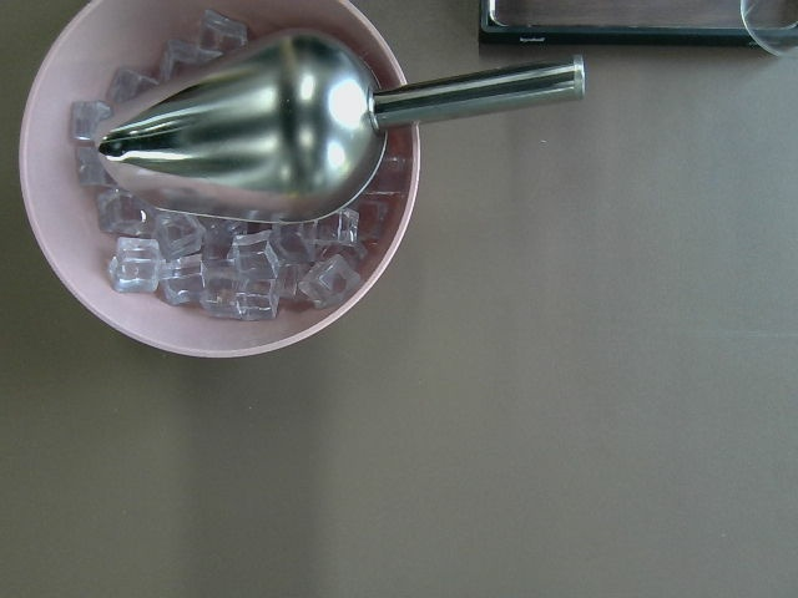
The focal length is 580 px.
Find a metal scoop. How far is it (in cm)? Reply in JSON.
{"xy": [269, 136], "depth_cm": 27.2}
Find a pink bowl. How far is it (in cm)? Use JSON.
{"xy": [112, 34], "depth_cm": 30.4}
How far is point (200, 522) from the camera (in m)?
0.38
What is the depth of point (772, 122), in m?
0.38
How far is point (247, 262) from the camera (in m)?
0.33
